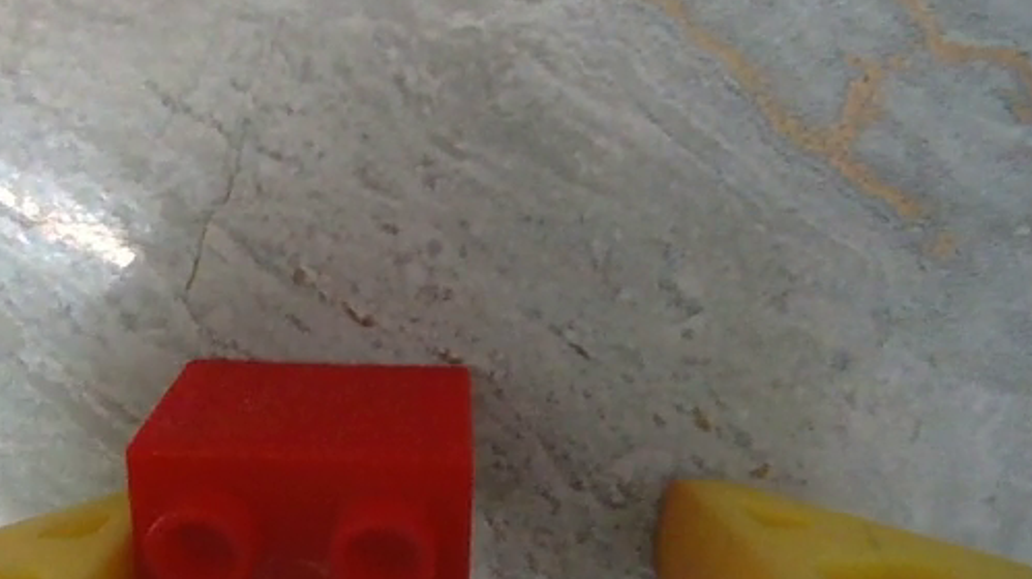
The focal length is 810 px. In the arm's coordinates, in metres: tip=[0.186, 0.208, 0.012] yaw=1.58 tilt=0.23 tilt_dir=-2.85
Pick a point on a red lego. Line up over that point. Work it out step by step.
Red lego: pixel (300, 495)
Where the gripper would land: (429, 521)
Offset right in the picture ≈ -0.011 m
Offset up in the picture ≈ 0.015 m
Picture right, in the arm's axes = (cos(yaw), sin(yaw)) = (cos(1.58), sin(1.58)) = (-0.009, 1.000)
Picture up, in the arm's axes = (-sin(yaw), cos(yaw)) = (-1.000, -0.009)
Move = offset right × picture right + offset up × picture up = -0.011 × (-0.009, 1.000) + 0.015 × (-1.000, -0.009) = (-0.015, -0.011) m
Goal = tip + move = (0.186, 0.208) + (-0.015, -0.011) = (0.171, 0.197) m
Distance to move = √((-0.015)² + (-0.011)²) = 0.019 m
Lined up already (within 0.02 m)? 0.019 < 0.02, so yes
